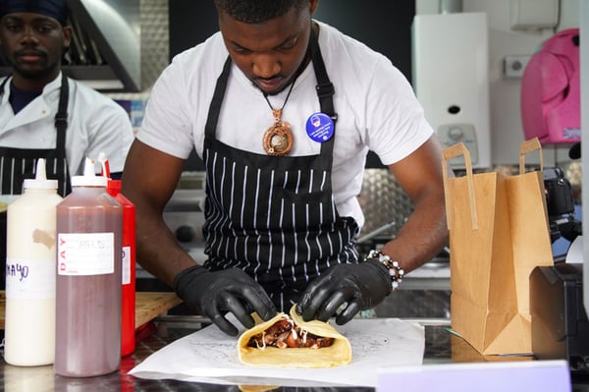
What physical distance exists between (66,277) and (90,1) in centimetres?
219

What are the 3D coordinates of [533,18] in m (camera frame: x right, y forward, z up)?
(1.46, 3.76, 1.09)

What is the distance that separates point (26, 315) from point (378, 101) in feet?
3.44

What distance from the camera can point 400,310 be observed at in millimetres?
3117

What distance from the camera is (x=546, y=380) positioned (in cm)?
73

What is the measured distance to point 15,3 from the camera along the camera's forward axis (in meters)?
2.51

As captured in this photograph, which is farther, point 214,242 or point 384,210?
point 384,210

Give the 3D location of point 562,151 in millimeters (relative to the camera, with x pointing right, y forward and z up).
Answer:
(1636, 3766, 270)

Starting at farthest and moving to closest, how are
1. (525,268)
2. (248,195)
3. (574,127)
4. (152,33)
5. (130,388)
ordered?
(152,33) → (574,127) → (248,195) → (525,268) → (130,388)

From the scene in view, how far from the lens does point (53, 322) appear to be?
3.45ft

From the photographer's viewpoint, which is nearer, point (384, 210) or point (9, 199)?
point (9, 199)

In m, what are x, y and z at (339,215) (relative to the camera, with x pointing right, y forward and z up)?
(0.13, 1.74, -0.06)

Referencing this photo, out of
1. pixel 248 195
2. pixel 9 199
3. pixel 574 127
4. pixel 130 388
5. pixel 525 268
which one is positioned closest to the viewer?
pixel 130 388

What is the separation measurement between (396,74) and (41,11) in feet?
5.26

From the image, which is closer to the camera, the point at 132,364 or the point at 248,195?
the point at 132,364

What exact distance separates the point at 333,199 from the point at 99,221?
0.83m

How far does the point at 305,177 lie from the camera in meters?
1.65

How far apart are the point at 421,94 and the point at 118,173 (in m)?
1.83

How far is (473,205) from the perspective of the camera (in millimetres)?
1175

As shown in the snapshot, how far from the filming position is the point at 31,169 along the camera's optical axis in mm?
2518

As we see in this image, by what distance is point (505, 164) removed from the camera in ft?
12.5

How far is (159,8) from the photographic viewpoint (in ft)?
12.6

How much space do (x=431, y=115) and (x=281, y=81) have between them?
215 centimetres
